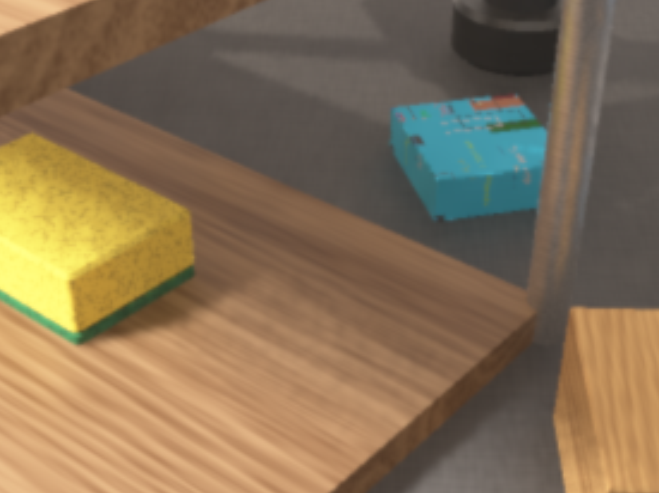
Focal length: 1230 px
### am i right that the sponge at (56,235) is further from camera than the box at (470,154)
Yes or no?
no

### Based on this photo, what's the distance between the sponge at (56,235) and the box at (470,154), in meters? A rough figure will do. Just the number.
0.22

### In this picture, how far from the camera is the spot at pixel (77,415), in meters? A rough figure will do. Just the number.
0.47

